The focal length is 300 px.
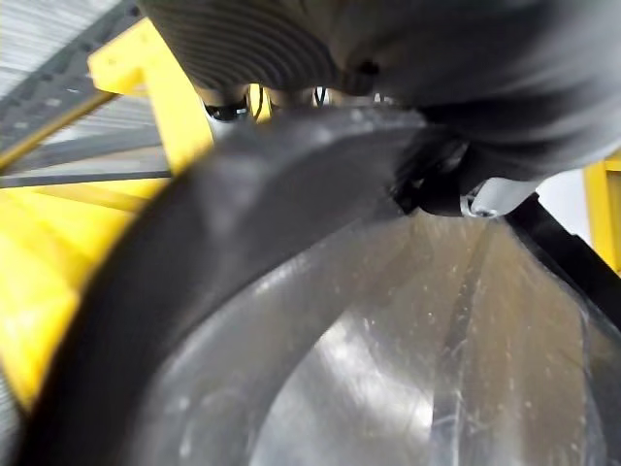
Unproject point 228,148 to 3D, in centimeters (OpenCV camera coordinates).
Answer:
(-3.2, -3.7, 10.9)

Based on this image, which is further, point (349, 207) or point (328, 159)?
point (349, 207)

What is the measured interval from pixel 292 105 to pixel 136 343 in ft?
0.313

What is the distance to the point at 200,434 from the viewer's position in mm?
150

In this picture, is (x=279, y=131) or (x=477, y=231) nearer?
(x=279, y=131)

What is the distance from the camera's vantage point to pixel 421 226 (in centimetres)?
17.2

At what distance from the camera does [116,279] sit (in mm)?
98

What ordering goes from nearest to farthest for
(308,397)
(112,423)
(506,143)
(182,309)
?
(506,143) < (112,423) < (182,309) < (308,397)

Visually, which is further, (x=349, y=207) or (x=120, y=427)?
(x=349, y=207)

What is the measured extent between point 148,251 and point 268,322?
0.206 feet

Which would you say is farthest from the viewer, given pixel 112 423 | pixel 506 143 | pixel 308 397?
pixel 308 397

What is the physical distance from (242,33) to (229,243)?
74 mm

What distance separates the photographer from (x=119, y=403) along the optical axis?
0.093 meters

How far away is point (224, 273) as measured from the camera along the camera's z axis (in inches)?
5.12

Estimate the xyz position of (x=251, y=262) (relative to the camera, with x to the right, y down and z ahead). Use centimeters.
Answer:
(-2.9, 0.5, 13.5)

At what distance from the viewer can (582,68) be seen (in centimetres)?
4.5

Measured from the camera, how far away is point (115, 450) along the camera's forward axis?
8.8 centimetres

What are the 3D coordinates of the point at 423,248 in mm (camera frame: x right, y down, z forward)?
(62, -1, 176)

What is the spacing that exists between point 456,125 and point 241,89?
0.072m

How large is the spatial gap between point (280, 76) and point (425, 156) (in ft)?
0.156

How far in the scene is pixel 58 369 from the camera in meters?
0.074

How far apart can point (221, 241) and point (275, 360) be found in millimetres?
72

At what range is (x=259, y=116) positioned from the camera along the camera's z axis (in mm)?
126
